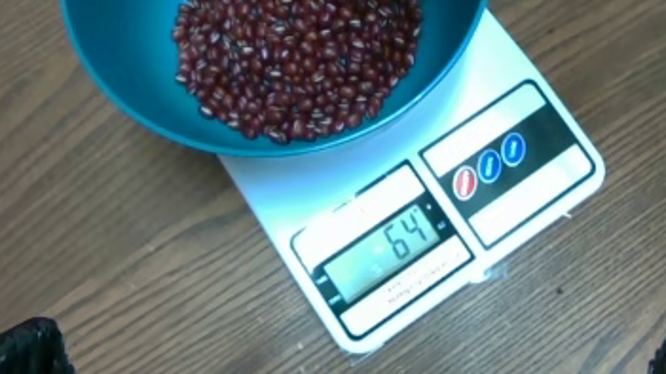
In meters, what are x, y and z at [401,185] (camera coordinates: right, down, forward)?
(0.033, -0.001, 0.292)

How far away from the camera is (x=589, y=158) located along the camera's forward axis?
29.0 cm

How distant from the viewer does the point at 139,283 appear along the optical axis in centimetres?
31.3

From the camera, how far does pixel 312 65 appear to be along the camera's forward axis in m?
0.28

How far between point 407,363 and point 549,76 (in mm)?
163

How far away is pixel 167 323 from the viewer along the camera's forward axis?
308 mm

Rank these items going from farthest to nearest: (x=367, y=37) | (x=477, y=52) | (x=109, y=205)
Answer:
1. (x=109, y=205)
2. (x=477, y=52)
3. (x=367, y=37)

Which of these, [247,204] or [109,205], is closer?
[247,204]

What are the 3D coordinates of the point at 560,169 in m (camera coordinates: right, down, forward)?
(0.110, -0.008, 0.290)

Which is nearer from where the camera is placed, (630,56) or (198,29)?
(198,29)

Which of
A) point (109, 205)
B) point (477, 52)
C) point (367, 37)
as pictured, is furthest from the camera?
point (109, 205)

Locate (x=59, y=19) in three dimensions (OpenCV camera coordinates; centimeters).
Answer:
(-15.4, -9.5, 35.0)

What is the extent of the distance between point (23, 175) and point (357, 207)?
0.18 metres

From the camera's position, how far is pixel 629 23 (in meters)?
0.32

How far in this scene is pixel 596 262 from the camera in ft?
0.97

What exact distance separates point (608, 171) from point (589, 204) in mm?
20

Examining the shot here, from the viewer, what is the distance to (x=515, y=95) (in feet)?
0.97

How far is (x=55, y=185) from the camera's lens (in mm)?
328

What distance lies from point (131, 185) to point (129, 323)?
0.225 ft

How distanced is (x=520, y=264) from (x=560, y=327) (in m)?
0.03

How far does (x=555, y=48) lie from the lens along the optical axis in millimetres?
319

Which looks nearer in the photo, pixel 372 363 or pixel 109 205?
pixel 372 363

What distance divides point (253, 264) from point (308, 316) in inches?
1.45
